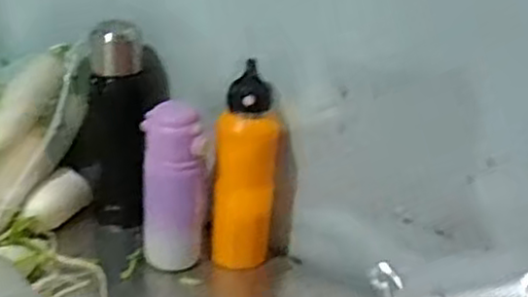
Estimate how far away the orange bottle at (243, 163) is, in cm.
89.5
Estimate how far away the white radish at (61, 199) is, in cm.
96.8
